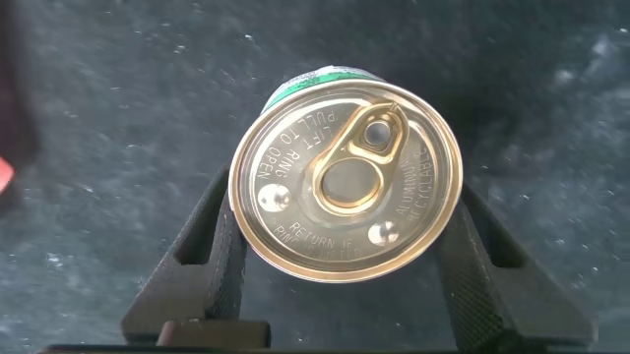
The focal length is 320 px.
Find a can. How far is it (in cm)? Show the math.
Location: (345, 190)
Opposite edges: (247, 132), (442, 229)
Size in pixels = √((442 - 247)² + (229 - 132)²) = 218 px
True size ≈ 6.8 cm
Depth = focal length · true size / size in pixels = 320 · 6.8 / 218 = 10.0 cm
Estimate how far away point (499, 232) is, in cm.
9.4
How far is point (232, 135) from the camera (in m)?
0.116
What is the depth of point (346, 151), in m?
0.092
